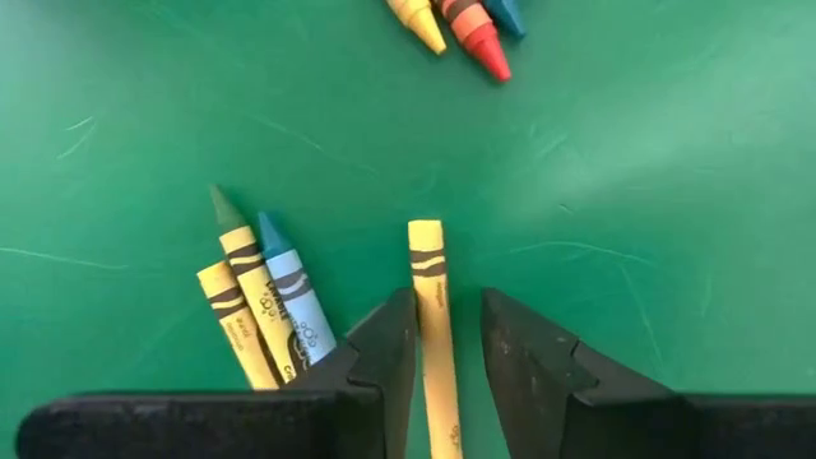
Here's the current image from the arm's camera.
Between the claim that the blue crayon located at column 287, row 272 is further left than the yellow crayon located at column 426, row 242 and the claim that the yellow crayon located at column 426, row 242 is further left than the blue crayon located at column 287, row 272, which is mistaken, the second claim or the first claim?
the second claim
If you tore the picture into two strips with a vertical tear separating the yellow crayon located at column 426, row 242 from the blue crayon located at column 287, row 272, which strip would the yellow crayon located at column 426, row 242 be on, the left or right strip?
right
